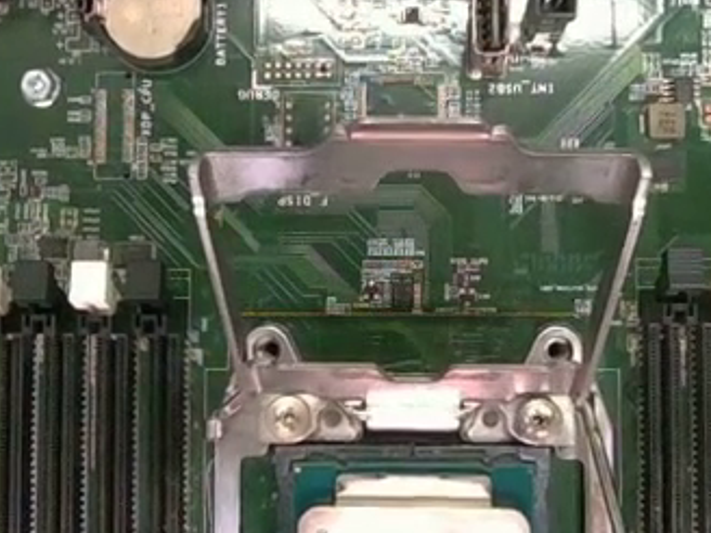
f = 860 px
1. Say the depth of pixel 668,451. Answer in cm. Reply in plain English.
About 16.1 centimetres.
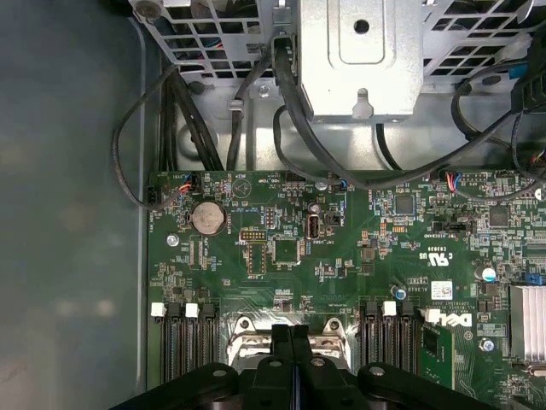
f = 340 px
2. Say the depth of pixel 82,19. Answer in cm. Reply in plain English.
About 15.1 centimetres.
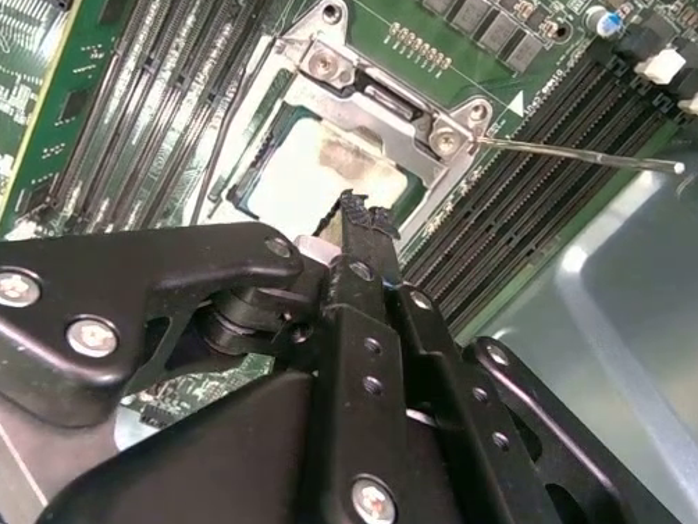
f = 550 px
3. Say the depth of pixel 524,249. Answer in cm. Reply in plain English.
About 21.0 centimetres.
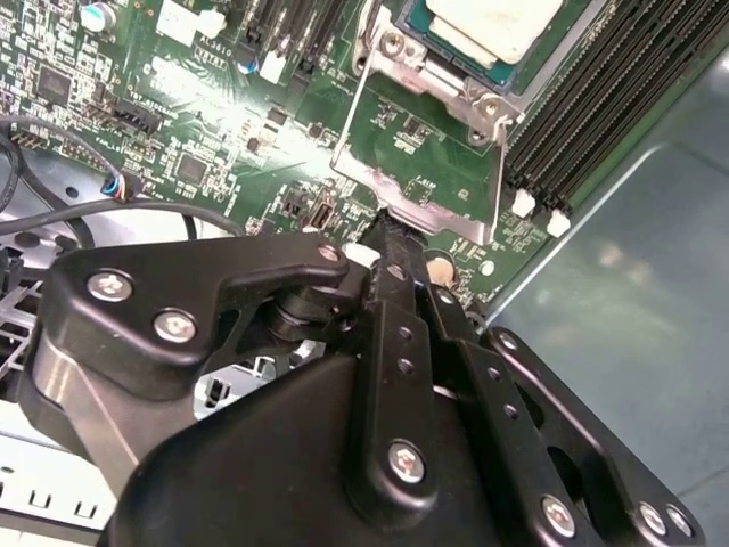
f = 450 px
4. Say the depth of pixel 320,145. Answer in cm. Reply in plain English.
About 19.2 centimetres.
